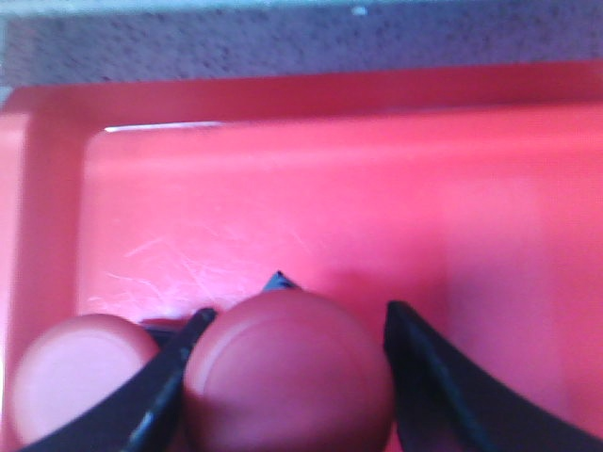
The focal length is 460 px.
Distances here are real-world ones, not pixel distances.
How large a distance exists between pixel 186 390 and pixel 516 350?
0.540ft

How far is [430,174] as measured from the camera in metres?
0.214

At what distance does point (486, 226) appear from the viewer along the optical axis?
0.686 feet

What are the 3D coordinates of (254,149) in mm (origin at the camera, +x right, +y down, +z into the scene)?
(-20, -31, 216)

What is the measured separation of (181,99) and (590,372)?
0.206 meters

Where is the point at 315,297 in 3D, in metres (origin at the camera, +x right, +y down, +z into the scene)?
(0.003, 0.016, 0.088)

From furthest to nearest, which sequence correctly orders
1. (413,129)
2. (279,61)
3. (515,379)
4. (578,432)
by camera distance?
(413,129) → (515,379) → (279,61) → (578,432)

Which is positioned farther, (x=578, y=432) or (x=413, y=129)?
(x=413, y=129)

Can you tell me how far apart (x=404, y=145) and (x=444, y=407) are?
0.523ft

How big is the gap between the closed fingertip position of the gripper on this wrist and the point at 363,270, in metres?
0.092

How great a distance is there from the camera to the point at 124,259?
0.205m

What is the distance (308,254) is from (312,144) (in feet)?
0.170

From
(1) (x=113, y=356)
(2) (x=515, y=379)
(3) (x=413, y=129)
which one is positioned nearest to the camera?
(1) (x=113, y=356)

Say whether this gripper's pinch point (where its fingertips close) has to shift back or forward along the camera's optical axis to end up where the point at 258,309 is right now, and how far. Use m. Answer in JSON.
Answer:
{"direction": "back", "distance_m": 0.032}

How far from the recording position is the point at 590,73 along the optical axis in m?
0.195

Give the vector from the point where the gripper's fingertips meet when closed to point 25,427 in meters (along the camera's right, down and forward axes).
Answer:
(-0.072, 0.022, 0.002)

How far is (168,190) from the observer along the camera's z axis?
21.2cm

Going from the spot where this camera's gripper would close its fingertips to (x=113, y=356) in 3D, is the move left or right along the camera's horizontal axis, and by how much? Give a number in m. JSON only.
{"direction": "left", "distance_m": 0.051}

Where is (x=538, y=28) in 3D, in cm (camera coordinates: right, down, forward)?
(7.7, -6.0, 15.0)

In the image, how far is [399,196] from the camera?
212 millimetres

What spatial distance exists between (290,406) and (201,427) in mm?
16

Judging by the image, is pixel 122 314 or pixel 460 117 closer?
pixel 122 314

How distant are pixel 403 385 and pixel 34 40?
0.140 metres

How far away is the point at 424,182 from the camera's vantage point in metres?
0.214

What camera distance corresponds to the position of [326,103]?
20.5cm

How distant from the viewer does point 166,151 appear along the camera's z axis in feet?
0.707

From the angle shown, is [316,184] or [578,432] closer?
[578,432]
